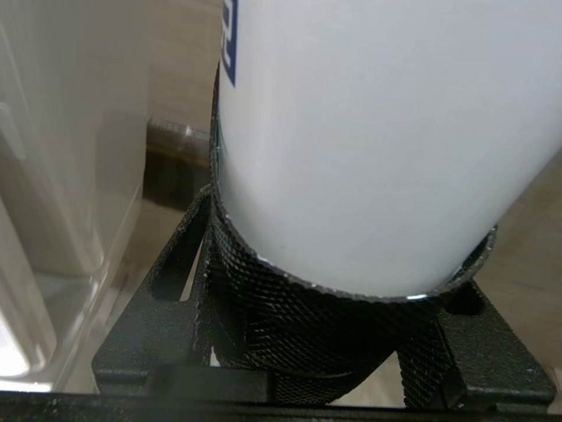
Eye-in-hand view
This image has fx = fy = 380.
- the surface at (7,24) ↔ the surface at (40,55) distance: 2.4 centimetres
- 3D dist the surface at (107,148) to the surface at (139,368): 25.1 centimetres
- the surface at (107,148) camera depth: 27.9 centimetres
- range to the surface at (117,162): 31.3 centimetres
- the surface at (7,24) observed depth: 14.3 centimetres
- the surface at (139,368) or the surface at (40,55) farther away: the surface at (40,55)
